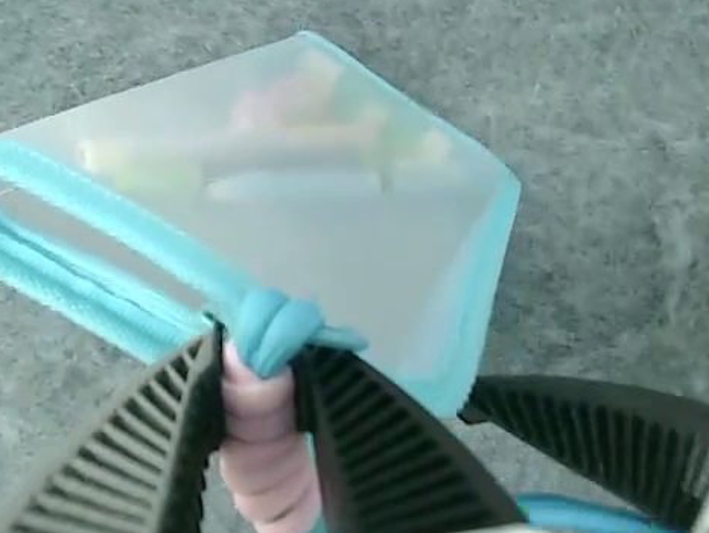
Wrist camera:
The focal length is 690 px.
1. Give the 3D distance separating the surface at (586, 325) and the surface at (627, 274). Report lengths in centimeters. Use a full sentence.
The actual distance between the surface at (586, 325) and the surface at (627, 274) is close to 2.7 centimeters.
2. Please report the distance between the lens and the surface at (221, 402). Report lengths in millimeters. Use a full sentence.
In this image, the depth of the surface at (221, 402) is roughly 120 millimeters.
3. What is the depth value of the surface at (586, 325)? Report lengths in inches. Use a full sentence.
From the viewpoint of this photo, the surface at (586, 325) is 11.2 inches away.
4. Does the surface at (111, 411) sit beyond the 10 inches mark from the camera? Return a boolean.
false
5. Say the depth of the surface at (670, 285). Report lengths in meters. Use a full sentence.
The depth of the surface at (670, 285) is 0.291 meters.
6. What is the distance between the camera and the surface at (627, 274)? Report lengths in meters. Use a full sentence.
The camera is separated from the surface at (627, 274) by 0.288 meters.
